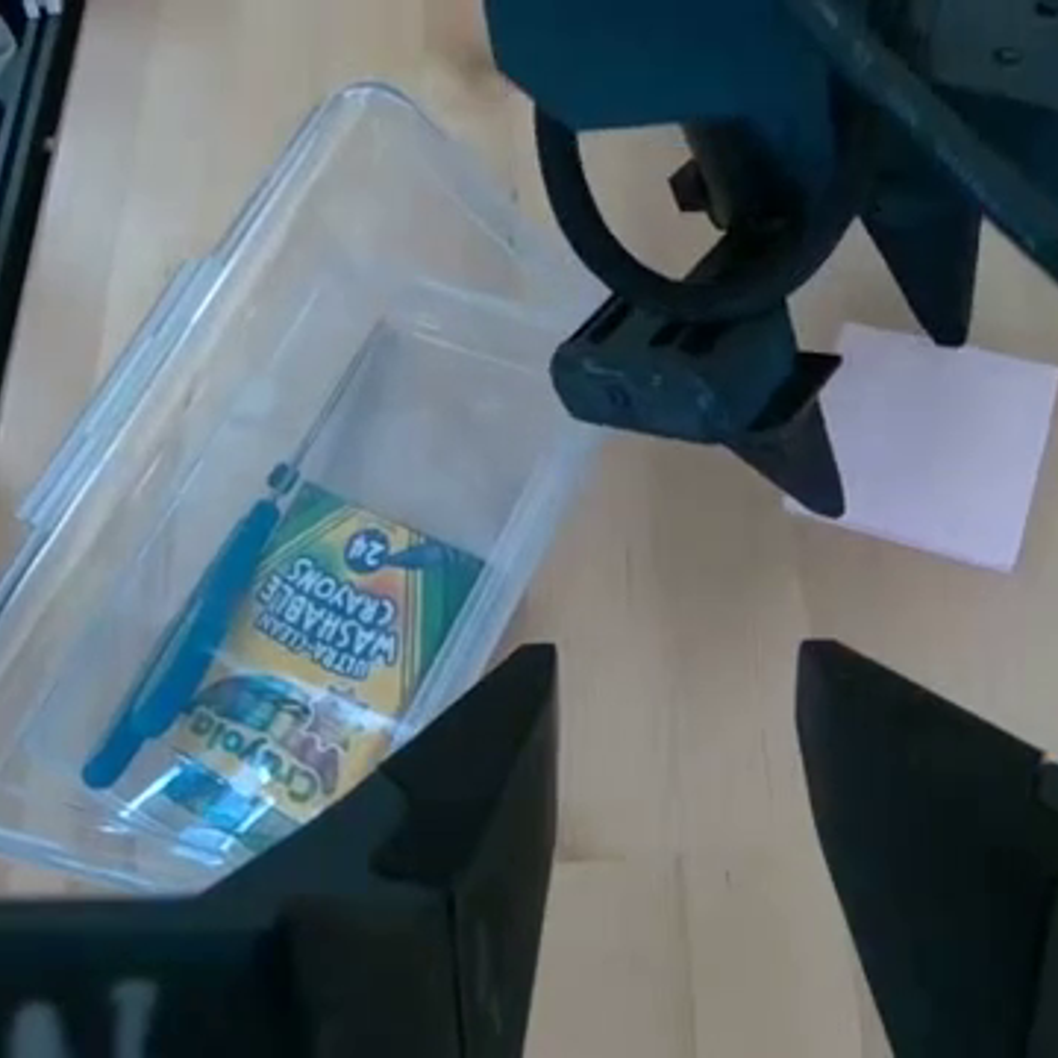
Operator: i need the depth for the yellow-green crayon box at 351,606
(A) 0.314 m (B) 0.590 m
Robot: A
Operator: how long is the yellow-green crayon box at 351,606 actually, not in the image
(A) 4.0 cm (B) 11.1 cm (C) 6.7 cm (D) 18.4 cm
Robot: B
